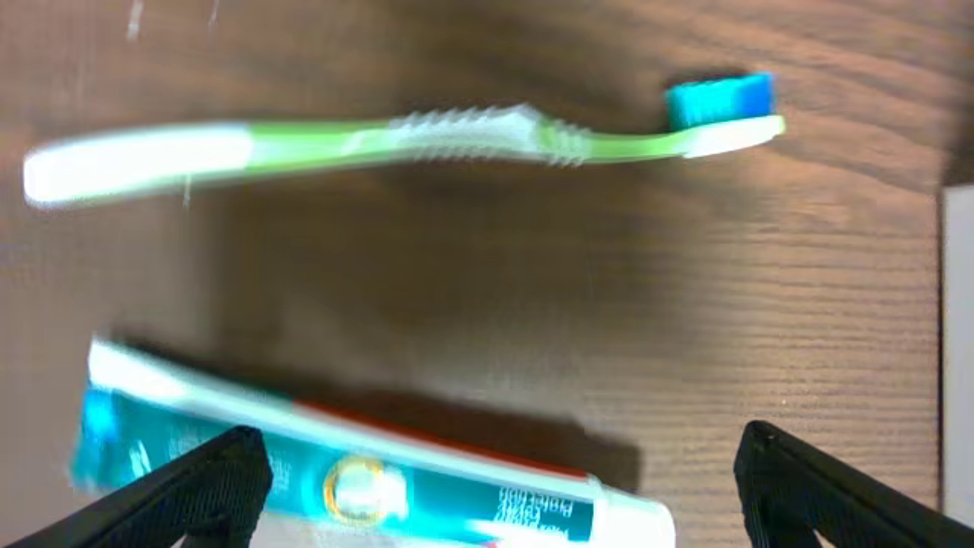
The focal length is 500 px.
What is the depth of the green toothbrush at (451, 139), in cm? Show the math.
Actual size ≈ 19.0 cm
Edge pixels: (25, 177), (772, 111)
Size in the image = √((772 − 25)² + (177 − 111)²) = 750 px
Distance = focal length × actual size ÷ size in the image = 500 × 19.0 ÷ 750 = 12.7 cm
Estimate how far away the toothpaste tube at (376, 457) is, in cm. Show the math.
Actual size ≈ 13.8 cm
Edge pixels: (82, 412), (647, 499)
Size in the image = √((647 − 82)² + (499 − 412)²) = 572 px
Distance = focal length × actual size ÷ size in the image = 500 × 13.8 ÷ 572 = 12.1 cm
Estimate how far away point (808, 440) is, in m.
0.148
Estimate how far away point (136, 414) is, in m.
0.112
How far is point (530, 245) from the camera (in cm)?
13.5
